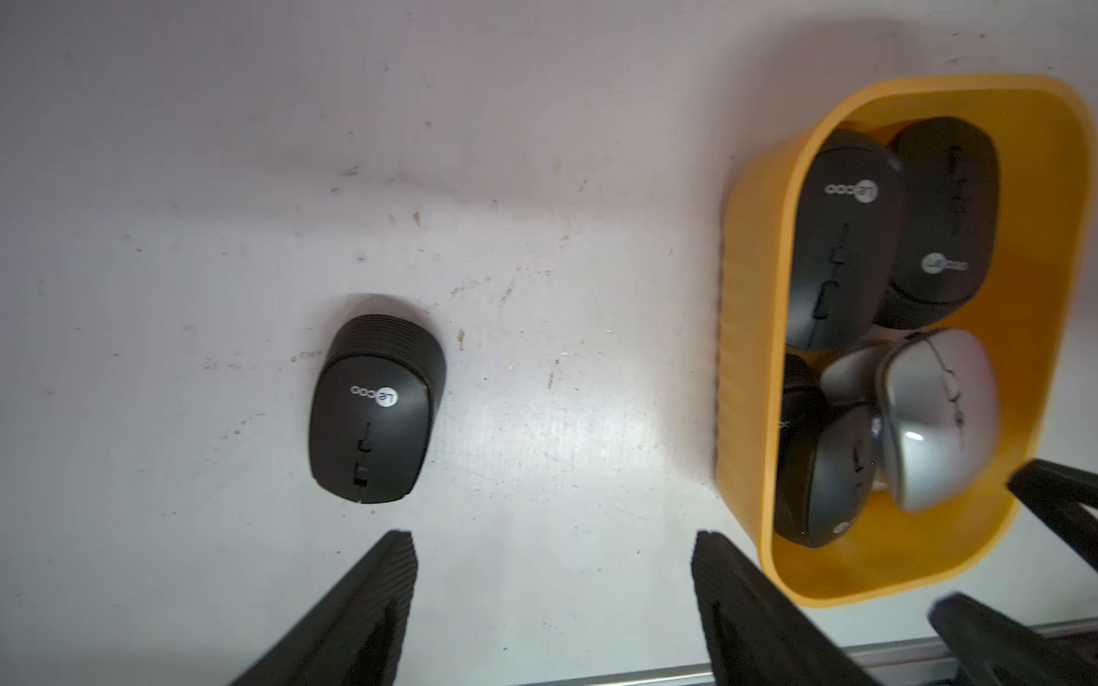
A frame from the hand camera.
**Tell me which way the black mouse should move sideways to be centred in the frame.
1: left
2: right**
2

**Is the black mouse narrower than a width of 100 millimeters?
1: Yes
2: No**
1

